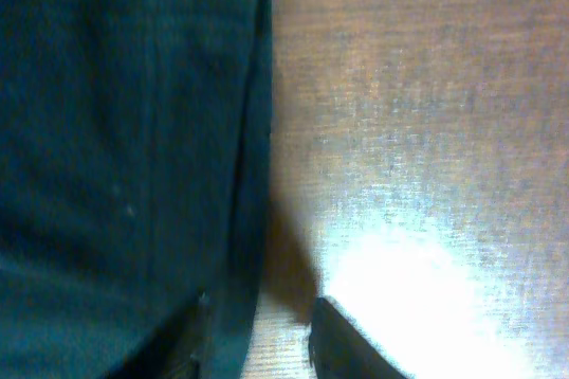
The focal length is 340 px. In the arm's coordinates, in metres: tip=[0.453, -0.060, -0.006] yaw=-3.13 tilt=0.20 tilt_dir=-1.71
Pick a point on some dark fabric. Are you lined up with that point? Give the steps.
Dark fabric: pixel (98, 96)
Going straight down, the gripper lands at: (258, 305)
Offset right in the picture ≈ -0.039 m
Offset up in the picture ≈ 0.057 m
Picture right, in the arm's axes = (cos(yaw), sin(yaw)) = (cos(-3.13), sin(-3.13)) = (-1.000, -0.012)
Picture up, in the arm's axes = (-sin(yaw), cos(yaw)) = (0.012, -1.000)
Move = offset right · picture right + offset up · picture up = -0.039 · (-1.000, -0.012) + 0.057 · (0.012, -1.000) = (0.040, -0.057) m
Goal = tip + move = (0.453, -0.060) + (0.040, -0.057) = (0.493, -0.117) m
Length of the move = √(0.040² + (-0.057)²) = 0.070 m
Lined up (within 0.02 m)? 0.070 ≥ 0.02, so no
